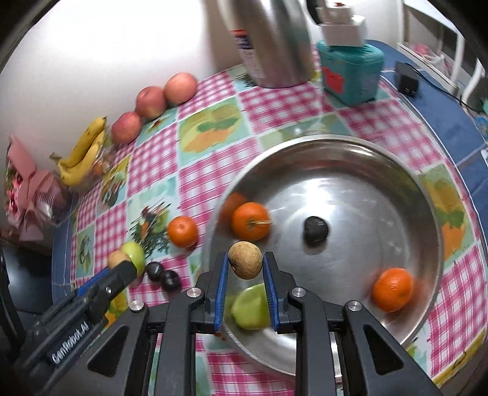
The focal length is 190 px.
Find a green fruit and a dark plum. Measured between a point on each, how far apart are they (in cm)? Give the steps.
Green fruit: at (252, 303), depth ≈ 13.8 cm
Dark plum: at (316, 229), depth ≈ 15.4 cm
Gap across the image ≈ 8.1 cm
Depth gap = 15.4 - 13.8 = 1.6 cm
Total distance = √(gap across the image² + depth gap²) = √(8.1² + 1.6²) = 8.3 cm
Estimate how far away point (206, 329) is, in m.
0.063
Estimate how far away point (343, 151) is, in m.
0.164
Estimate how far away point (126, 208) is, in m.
0.283
